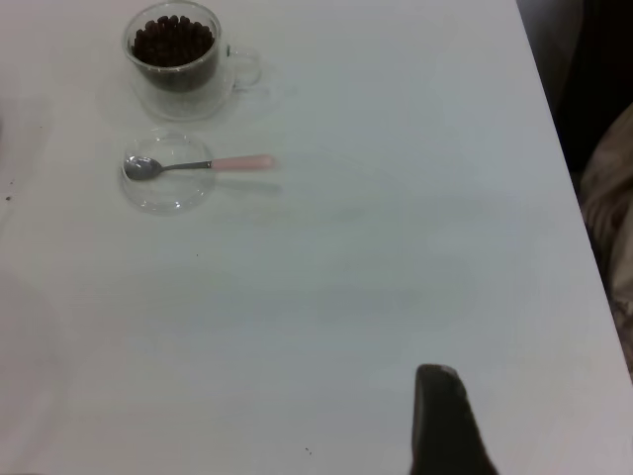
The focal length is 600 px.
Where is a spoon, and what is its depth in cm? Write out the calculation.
Location: (139, 168)
Edge pixels: (124, 168), (272, 167)
Apparent span = √((272 − 124)² + (168 − 167)²) = 148 px
Physical span ≈ 13.6 cm
Depth = focal length × physical span ÷ apparent span = 600 × 13.6 ÷ 148 = 55.1 cm
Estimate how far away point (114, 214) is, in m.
0.536
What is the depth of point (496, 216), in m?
0.537
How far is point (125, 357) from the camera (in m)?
0.475
